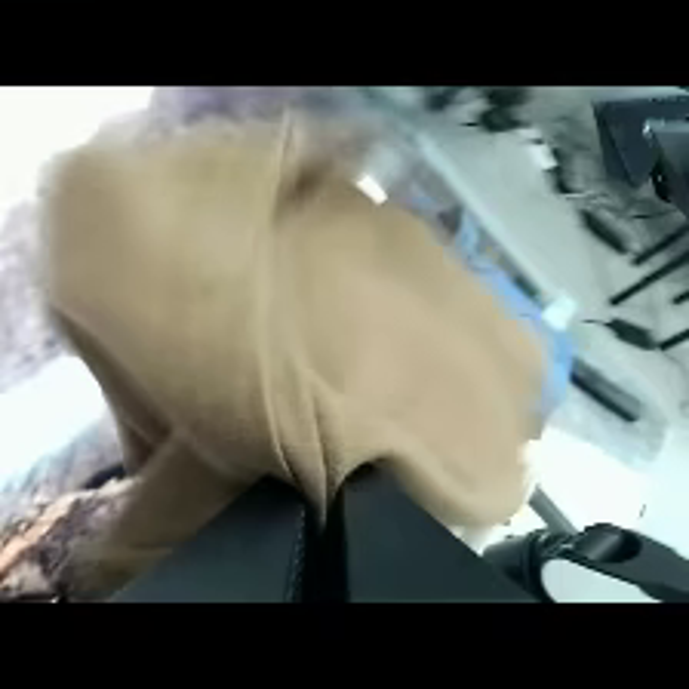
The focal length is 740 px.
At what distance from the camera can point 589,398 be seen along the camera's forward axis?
1.07 meters

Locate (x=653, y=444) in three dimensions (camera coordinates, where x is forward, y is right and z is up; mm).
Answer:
(1118, 504, -133)

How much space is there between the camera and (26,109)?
729mm

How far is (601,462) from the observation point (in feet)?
3.33

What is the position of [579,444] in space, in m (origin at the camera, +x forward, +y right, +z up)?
(1.006, 0.352, -0.120)

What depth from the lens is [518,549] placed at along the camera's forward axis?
0.76 m

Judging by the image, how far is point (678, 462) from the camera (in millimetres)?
1139

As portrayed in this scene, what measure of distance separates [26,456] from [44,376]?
73 millimetres

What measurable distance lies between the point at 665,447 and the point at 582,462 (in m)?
0.23

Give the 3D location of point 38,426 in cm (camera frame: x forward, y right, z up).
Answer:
(60.8, -23.3, -5.7)

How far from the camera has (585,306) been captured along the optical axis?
126.0 centimetres

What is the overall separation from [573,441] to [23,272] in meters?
0.72

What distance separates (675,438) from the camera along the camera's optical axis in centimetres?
116.4

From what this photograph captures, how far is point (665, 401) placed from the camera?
1200 millimetres

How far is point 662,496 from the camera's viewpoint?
42.14 inches
